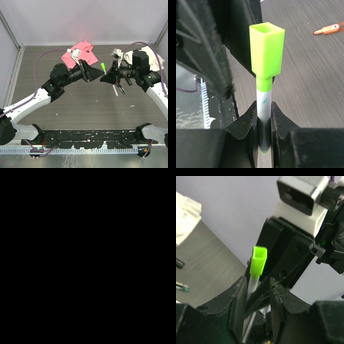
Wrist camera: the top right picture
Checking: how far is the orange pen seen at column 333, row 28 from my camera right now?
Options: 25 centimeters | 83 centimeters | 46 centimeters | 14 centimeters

46 centimeters

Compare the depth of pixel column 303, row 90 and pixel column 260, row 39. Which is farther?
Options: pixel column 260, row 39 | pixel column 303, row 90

pixel column 303, row 90

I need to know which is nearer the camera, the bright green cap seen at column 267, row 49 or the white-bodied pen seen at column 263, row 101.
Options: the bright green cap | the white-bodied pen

the bright green cap

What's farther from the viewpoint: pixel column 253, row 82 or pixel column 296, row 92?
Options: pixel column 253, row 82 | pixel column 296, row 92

pixel column 253, row 82

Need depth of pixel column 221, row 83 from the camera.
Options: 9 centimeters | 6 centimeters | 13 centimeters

9 centimeters

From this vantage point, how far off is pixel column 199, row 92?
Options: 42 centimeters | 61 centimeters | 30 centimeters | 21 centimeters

61 centimeters

